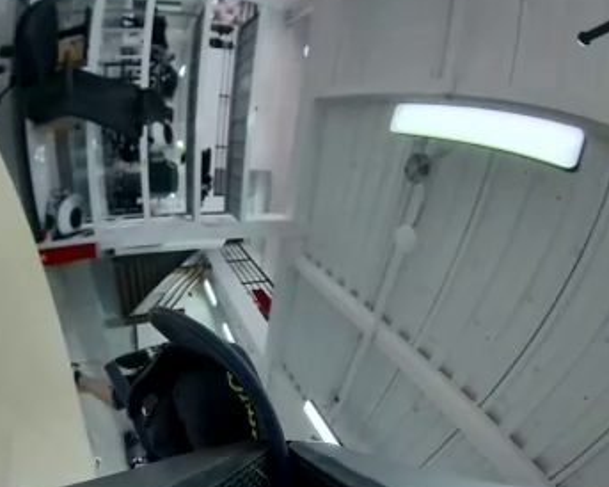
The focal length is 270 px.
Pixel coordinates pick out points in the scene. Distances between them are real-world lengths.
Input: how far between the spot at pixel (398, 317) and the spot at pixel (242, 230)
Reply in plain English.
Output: My estimate is 1.84 m.
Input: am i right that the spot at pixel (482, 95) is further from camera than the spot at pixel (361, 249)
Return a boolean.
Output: false
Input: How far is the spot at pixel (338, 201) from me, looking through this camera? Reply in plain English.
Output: About 2.98 m from the camera.
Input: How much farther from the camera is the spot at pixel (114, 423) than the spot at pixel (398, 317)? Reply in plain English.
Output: Roughly 0.55 m farther from the camera.
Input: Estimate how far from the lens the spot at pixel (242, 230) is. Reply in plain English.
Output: Maybe 2.96 m.
